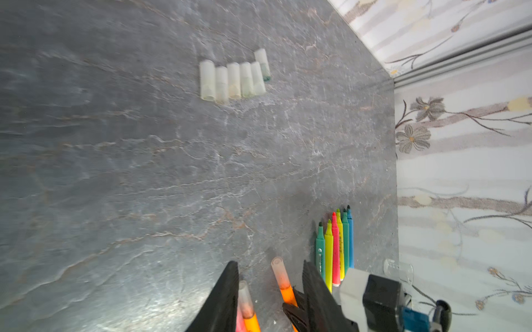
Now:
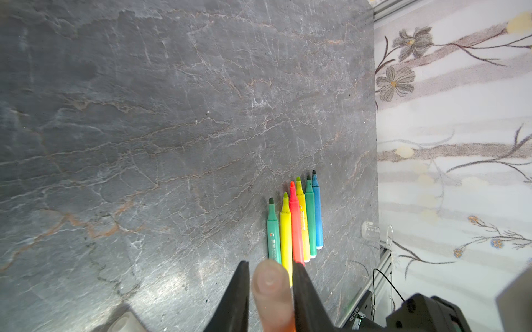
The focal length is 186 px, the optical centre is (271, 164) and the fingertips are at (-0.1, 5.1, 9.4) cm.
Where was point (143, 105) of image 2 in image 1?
[262, 153]
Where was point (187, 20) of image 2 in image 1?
[285, 103]
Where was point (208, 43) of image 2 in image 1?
[293, 116]
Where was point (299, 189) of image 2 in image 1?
[338, 219]
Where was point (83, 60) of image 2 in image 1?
[243, 129]
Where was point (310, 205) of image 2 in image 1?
[345, 233]
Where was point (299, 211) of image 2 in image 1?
[338, 236]
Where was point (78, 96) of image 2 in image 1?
[239, 148]
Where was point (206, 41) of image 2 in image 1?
[292, 115]
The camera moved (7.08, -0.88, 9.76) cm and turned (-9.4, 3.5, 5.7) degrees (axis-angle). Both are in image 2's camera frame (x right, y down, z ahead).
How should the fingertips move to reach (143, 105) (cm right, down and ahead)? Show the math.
In image 1: (262, 153)
Lens distortion: small
With the camera's turn undone = (262, 153) rotated by (9.4, -3.5, -5.7) degrees = (248, 123)
Disparity in x = 248 - 143 = 105 px
Pixels from centre = 248 - 271 = -23 px
Depth = (focal length * move right - pixels from centre * move ahead) / disparity = (186 * 7.08 - (-23) * 9.76) / 105 = (1316.88 - (-224.48)) / 105 = 1541.36 / 105 = 14.7 cm
Right of the camera: about -10.2 cm
Down from the camera: about -4.4 cm
From the fingertips = (right, down, depth) - fingertips = (-10.2, -4.4, 14.7) - (-0.1, 5.1, 9.4) = (-10.1, -9.5, 5.3) cm
Would closing now pinch that exact spot? no
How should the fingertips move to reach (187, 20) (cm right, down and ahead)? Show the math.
In image 1: (285, 103)
Lens distortion: small
With the camera's turn undone = (285, 103) rotated by (9.4, -3.5, -5.7) degrees = (266, 67)
Disparity in x = 266 - 187 = 79 px
Pixels from centre = 266 - 271 = -5 px
Depth = (focal length * move right - pixels from centre * move ahead) / disparity = (186 * 7.08 - (-5) * 9.76) / 79 = (1316.88 - (-48.8)) / 79 = 1365.68 / 79 = 17.3 cm
Right of the camera: about -7.9 cm
Down from the camera: about -12.6 cm
From the fingertips = (right, down, depth) - fingertips = (-7.9, -12.6, 17.3) - (-0.1, 5.1, 9.4) = (-7.8, -17.7, 7.9) cm
Would closing now pinch that exact spot? no
